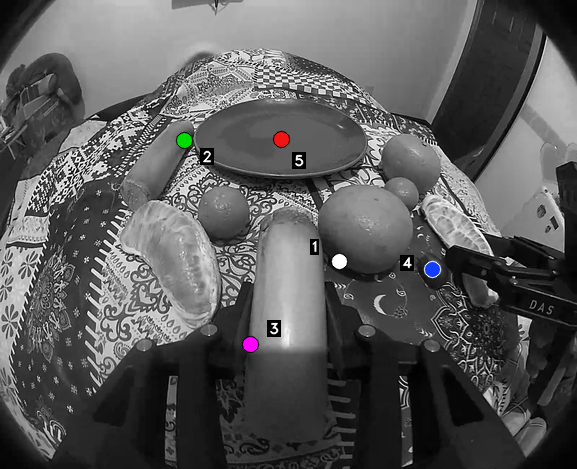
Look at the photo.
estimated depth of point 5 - 0.233 m
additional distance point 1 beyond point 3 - 0.046 m
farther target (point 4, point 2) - point 2
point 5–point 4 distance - 0.198 m
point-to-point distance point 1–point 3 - 0.072 m
